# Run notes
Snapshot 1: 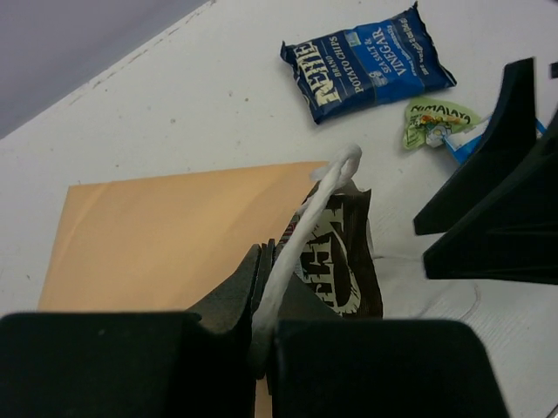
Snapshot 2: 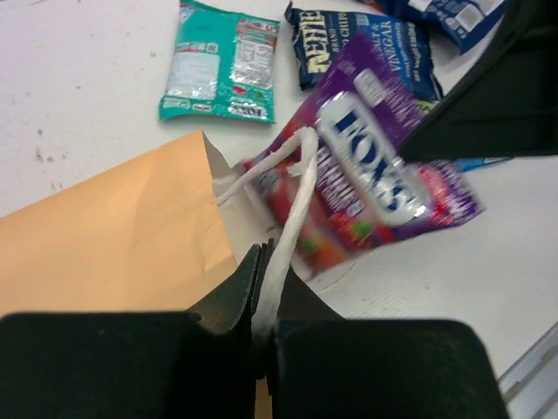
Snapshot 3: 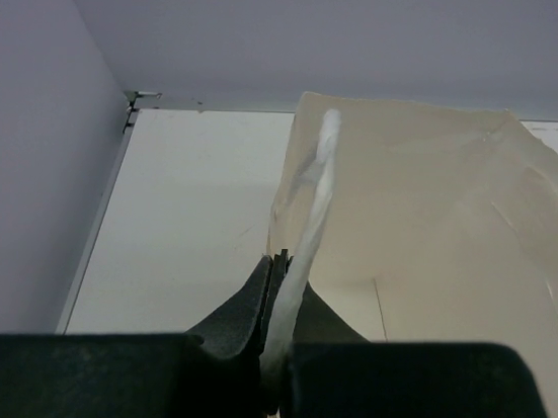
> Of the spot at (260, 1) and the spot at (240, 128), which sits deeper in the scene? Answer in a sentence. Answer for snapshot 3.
Comparing the spot at (260, 1) with the spot at (240, 128), the object at greater depth is the spot at (240, 128).
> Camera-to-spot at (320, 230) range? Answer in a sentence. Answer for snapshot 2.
Along the camera's viewing axis, the spot at (320, 230) is 25.7 centimetres out.
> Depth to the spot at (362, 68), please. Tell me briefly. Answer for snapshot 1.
The camera depth at the spot at (362, 68) is 44.7 centimetres.
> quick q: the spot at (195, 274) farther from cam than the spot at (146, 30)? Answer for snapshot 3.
no
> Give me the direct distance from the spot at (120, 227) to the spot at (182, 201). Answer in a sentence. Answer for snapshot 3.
From the spot at (120, 227) to the spot at (182, 201) it is 8.1 centimetres.
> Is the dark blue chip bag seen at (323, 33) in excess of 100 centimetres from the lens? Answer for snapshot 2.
no
